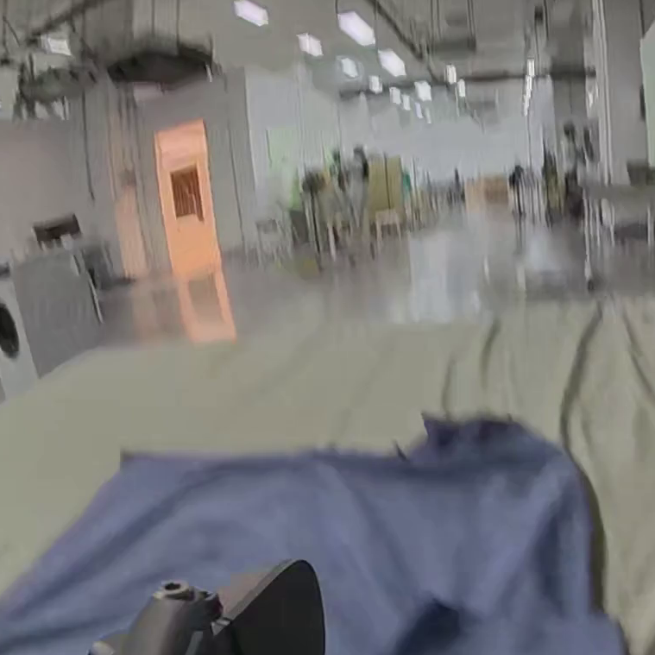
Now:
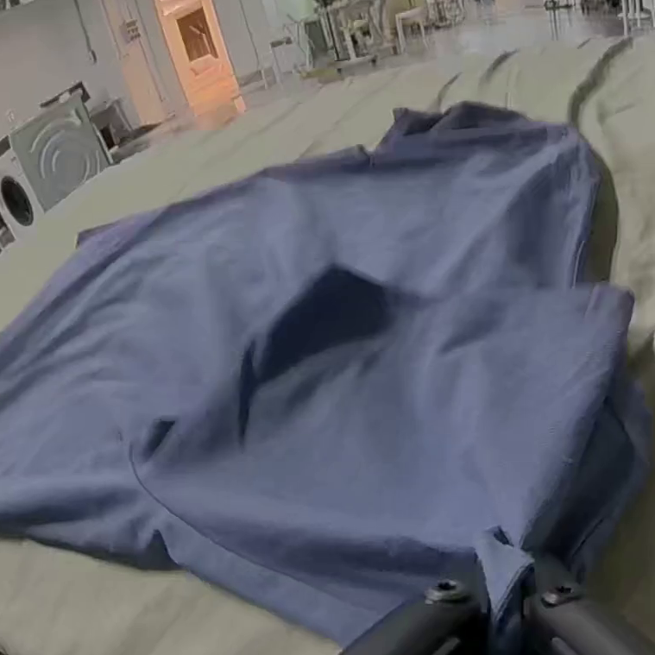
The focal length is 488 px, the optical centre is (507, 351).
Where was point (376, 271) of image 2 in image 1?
[444, 591]
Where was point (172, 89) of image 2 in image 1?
[158, 245]
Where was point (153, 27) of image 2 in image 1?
[150, 179]
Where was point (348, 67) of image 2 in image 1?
[327, 264]
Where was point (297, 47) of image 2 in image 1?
[281, 232]
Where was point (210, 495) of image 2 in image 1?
out of view
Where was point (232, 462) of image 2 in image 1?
out of view
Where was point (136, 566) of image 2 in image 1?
out of view
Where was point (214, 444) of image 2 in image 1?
out of view
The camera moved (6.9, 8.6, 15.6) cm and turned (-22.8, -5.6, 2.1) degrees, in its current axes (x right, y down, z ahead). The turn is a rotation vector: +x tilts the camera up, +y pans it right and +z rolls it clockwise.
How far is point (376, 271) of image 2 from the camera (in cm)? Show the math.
In image 1: (444, 591)
Lens distortion: too large to triangulate
Depth by eye ≈ 28.9 cm
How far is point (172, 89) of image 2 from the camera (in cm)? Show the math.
In image 1: (158, 245)
Lens distortion: too large to triangulate
Depth by eye ≈ 570.9 cm
